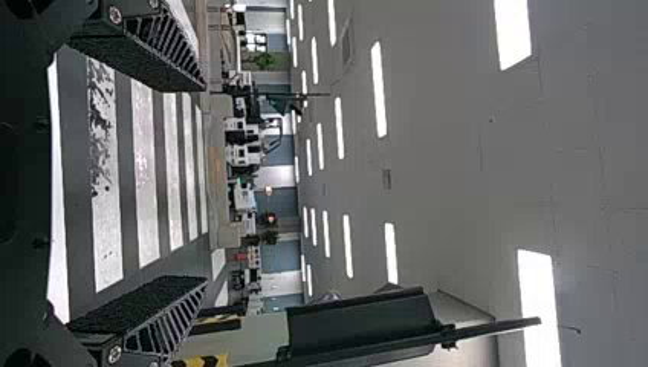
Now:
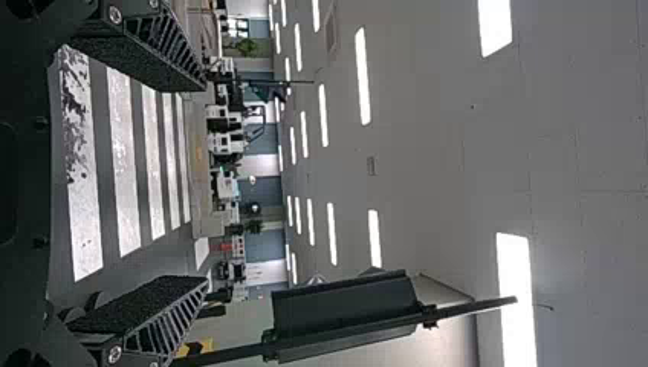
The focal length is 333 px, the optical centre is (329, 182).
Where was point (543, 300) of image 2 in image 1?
[568, 322]
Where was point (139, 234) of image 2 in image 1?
[158, 246]
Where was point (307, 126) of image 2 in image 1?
[324, 138]
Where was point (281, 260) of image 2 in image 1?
[297, 271]
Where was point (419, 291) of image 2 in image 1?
[437, 309]
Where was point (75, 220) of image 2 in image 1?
[98, 233]
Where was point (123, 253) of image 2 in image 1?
[142, 264]
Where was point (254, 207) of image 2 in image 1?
[270, 218]
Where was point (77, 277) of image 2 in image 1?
[98, 288]
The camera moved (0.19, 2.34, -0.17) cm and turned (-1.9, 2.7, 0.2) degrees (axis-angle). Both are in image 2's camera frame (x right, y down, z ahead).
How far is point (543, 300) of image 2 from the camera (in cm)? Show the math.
Match in image 1: (568, 322)
Lens distortion: small
With the camera's turn undone = (568, 322) rotated by (1.9, -2.7, -0.2) degrees = (543, 304)
Parallax in y = 304 - 300 = 4 px, too small to triangulate
Depth by eye ≈ 189.7 cm
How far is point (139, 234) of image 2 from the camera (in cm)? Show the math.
Match in image 1: (158, 246)
Lens distortion: small
With the camera's turn undone = (158, 246) rotated by (1.9, -2.7, -0.2) degrees = (139, 237)
Parallax in y = 237 - 234 = 3 px, too small to triangulate
Depth by eye ≈ 330.5 cm
